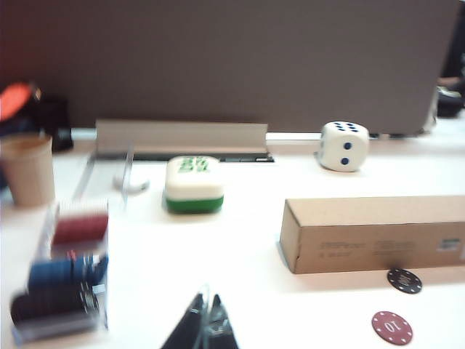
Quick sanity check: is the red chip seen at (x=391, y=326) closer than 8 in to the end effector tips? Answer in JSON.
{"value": false}
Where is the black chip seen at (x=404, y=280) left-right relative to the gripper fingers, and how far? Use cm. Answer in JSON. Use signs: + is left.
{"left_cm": -20.3}
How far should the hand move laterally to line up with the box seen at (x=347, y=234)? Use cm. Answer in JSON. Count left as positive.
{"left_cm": -13.1}
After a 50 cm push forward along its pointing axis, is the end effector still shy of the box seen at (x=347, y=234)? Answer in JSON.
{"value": false}
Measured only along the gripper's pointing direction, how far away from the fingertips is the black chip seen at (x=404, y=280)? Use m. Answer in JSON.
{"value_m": 0.220}
